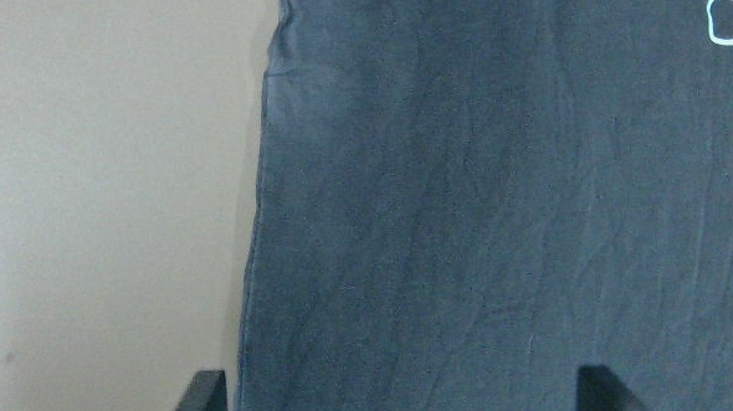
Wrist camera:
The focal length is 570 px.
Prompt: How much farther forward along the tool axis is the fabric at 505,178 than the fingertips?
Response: 13.7 cm

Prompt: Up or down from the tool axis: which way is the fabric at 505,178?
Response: up

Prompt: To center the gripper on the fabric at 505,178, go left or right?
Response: right

